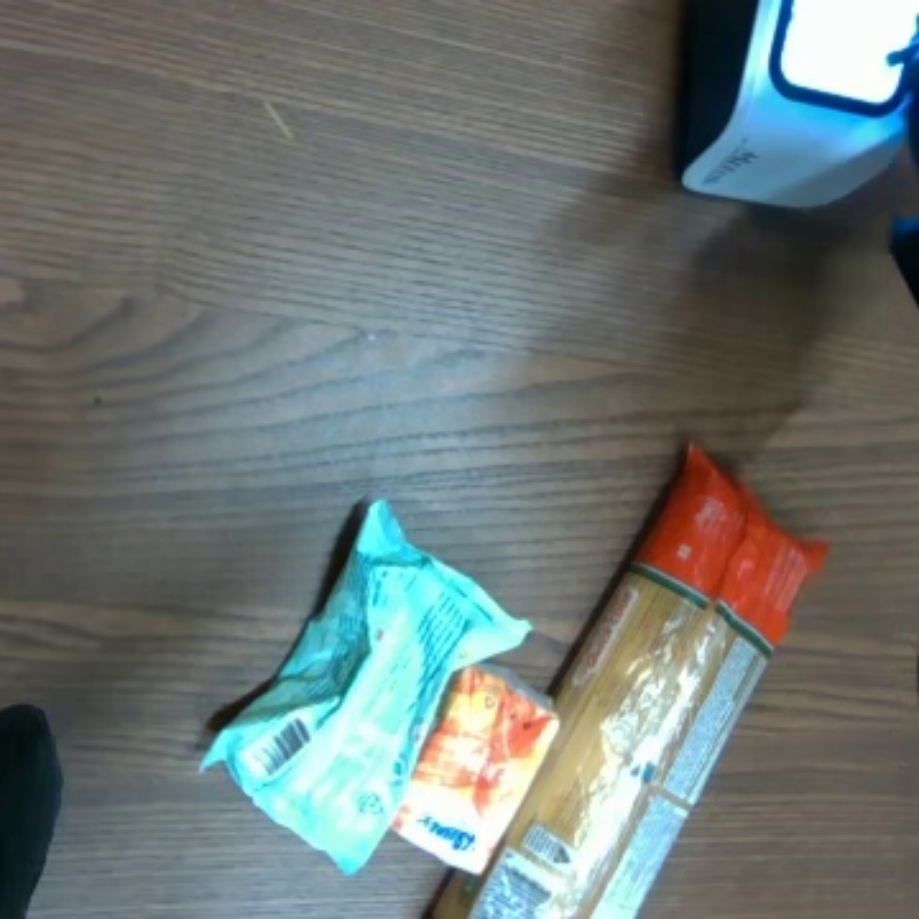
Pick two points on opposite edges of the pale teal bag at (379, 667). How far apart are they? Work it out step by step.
True span ≈ 12.1 cm
Edges: (274, 818), (450, 567)
Span in the image = √((450 − 274)² + (818 − 567)²) = 307 px
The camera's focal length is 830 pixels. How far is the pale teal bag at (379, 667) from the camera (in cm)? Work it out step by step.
Depth = focal length × true span ÷ span in the image = 830 × 12.1 ÷ 307 = 32.7 cm
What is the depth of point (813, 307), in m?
0.429
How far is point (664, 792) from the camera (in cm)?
35.9
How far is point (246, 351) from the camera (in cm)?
34.1
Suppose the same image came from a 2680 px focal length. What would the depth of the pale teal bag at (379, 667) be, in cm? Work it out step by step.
Depth = focal length × true span ÷ span in the image = 2680 × 12.1 ÷ 307 = 105.6 cm
